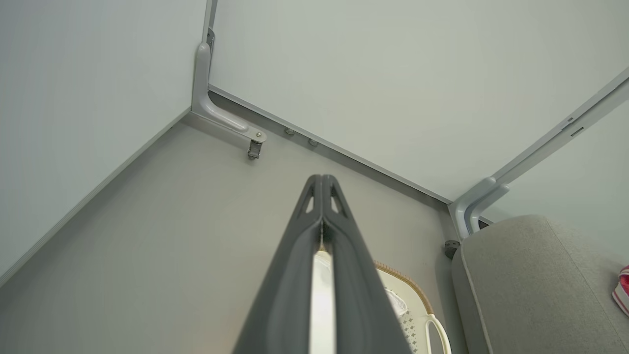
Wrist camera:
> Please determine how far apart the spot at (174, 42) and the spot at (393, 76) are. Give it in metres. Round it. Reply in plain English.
It's about 0.50 meters.
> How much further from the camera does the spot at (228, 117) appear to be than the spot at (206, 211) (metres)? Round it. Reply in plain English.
It's 0.10 meters deeper.
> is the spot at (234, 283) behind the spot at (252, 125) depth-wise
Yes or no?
no
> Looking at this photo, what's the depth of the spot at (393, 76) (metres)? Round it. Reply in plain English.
The camera is 0.62 meters from the spot at (393, 76).
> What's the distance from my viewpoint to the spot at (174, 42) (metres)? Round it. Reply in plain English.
0.43 meters, roughly.
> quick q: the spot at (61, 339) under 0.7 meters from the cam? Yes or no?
yes
